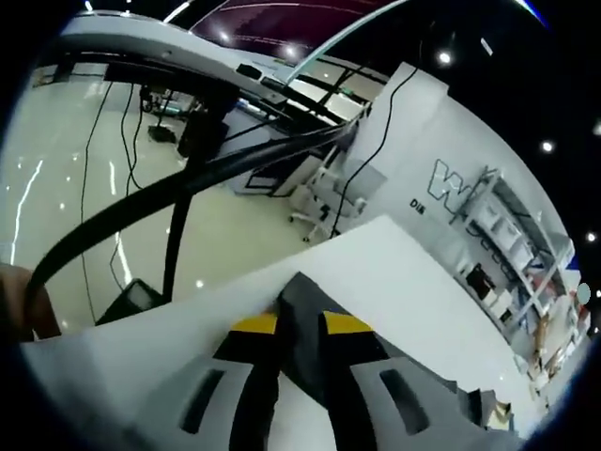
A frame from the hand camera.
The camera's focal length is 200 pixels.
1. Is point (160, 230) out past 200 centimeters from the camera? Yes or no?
no
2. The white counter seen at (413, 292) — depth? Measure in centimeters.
approximately 32.4 centimeters
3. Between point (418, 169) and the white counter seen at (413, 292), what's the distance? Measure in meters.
approximately 2.345 meters
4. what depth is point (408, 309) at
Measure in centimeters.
approximately 25.8 centimeters
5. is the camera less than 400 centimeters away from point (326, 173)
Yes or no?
yes
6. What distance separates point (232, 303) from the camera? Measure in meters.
approximately 0.126 meters
